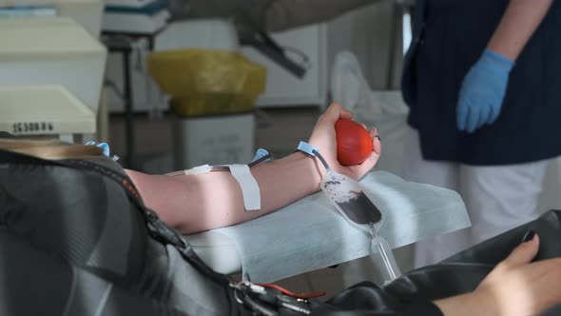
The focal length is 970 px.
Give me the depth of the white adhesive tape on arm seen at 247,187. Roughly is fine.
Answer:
5 feet
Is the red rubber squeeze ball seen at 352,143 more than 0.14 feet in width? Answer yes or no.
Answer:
Yes
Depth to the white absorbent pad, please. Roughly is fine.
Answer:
4 feet
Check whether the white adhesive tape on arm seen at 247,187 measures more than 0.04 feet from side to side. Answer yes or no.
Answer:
Yes
